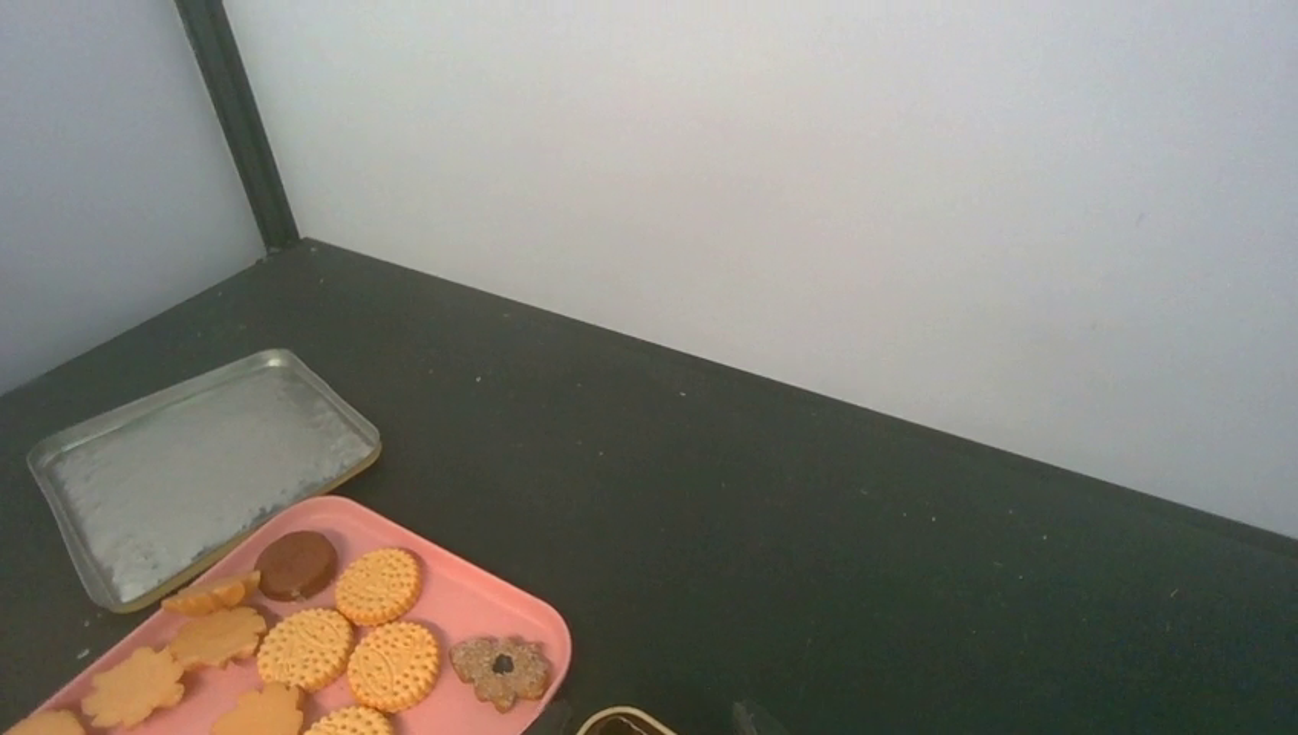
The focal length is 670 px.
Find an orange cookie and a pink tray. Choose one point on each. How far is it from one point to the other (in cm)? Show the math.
Orange cookie: pixel (394, 657), depth ≈ 35.0 cm
Pink tray: pixel (470, 605), depth ≈ 38.4 cm
Difference in the image plane ≈ 3.6 cm
Depth difference = 38.4 − 35.0 = 3.4 cm
Total distance = √(difference in the image plane² + depth difference²) = √(3.6² + 3.4²) = 5.0 cm
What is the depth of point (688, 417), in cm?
52.1
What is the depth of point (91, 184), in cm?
60.0
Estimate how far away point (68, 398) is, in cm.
52.7
